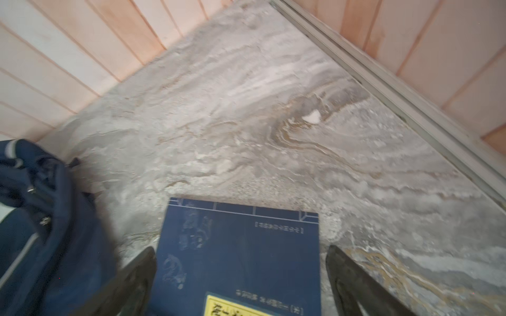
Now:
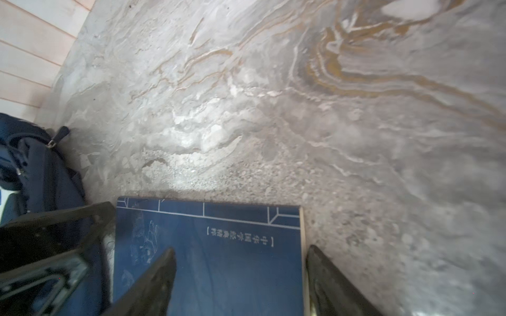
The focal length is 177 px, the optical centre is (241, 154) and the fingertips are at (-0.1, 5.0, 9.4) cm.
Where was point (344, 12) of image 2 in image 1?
[289, 116]
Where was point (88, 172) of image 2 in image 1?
[101, 195]
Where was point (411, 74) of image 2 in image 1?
[314, 142]
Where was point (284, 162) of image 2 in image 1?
[266, 177]
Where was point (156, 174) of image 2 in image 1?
[179, 191]
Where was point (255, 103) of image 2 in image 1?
[250, 149]
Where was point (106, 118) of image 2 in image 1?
[130, 154]
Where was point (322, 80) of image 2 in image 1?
[281, 141]
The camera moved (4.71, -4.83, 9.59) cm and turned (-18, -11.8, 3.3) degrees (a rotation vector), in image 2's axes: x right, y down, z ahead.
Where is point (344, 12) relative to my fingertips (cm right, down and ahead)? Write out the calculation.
In image 1: (289, 116)
Lens distortion: small, but non-square pixels can throw off triangulation
Estimated depth ~ 9.9 cm
Right of the camera ~ 5.8 cm
Down from the camera ~ -7.4 cm
From the fingertips = (right, down, depth) - fingertips = (5.8, -7.4, 9.9) - (-0.1, 5.0, 9.4) = (5.9, -12.4, 0.5) cm
Between the fingers? no
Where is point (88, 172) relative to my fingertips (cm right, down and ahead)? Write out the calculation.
In image 1: (101, 195)
Lens distortion: small
Without the rotation = (101, 195) rotated by (18, 11.8, -3.3) degrees = (156, 143)
Parallax in x = 156 - 88 = 68 px
Pixels from centre = 156 - 241 = -85 px
Depth = (focal length * move right - pixels from centre * move ahead) / parallax = (177 * 4.71 - (-85) * 9.59) / 68 = (833.67 - (-815.15)) / 68 = 1648.82 / 68 = 24.2 cm
Right of the camera ~ -20.9 cm
Down from the camera ~ 2.2 cm
From the fingertips = (right, down, depth) - fingertips = (-20.9, 2.2, 24.2) - (-0.1, 5.0, 9.4) = (-20.8, -2.8, 14.8) cm
Between the fingers? no
